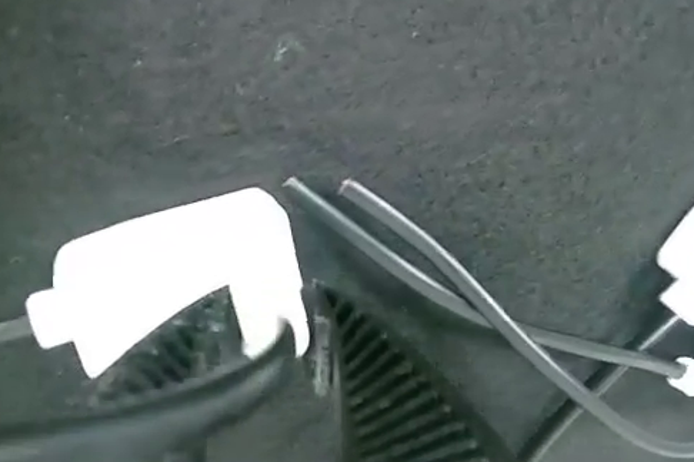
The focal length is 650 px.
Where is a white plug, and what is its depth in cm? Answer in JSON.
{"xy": [172, 261], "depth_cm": 12.9}
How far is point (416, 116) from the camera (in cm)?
13.4
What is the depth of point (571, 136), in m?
0.142
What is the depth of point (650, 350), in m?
0.167
